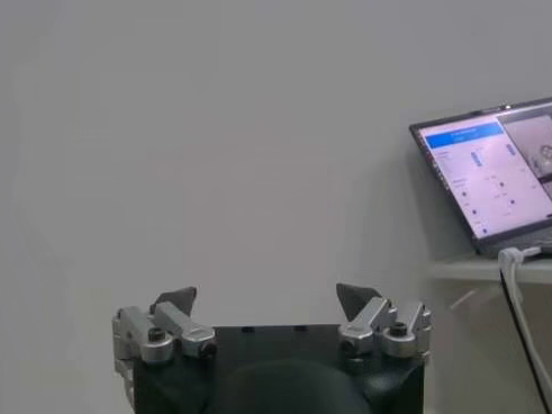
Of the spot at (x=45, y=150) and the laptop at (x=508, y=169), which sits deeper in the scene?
the laptop at (x=508, y=169)
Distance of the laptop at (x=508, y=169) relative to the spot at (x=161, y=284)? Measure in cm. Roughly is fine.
62 cm
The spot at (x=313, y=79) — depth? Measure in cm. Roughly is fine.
67 cm
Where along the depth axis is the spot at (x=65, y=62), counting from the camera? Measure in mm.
568 mm
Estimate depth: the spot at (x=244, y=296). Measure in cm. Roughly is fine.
60 cm
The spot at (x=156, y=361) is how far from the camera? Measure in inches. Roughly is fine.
6 in
